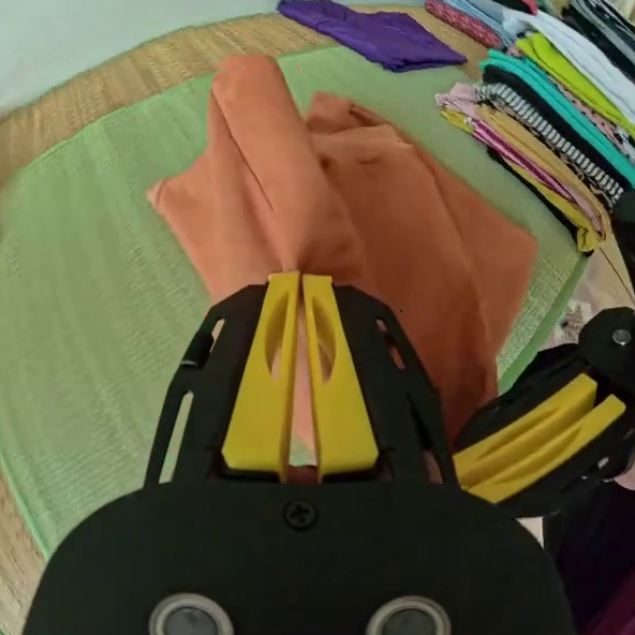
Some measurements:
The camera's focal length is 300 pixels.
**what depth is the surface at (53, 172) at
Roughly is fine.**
40 cm

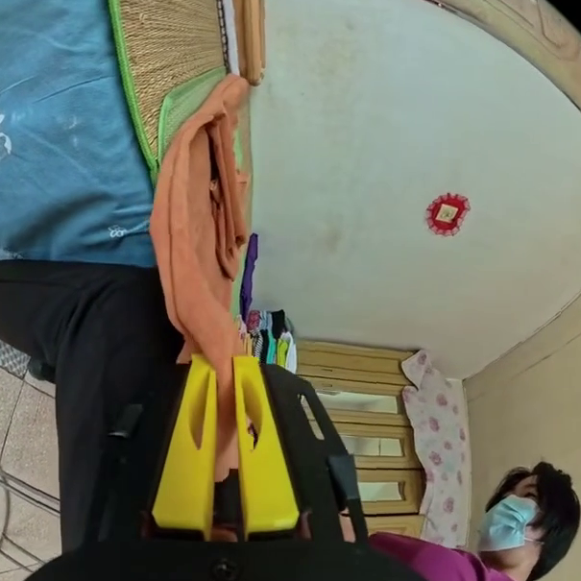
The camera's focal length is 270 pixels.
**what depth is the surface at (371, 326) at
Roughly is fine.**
265 cm

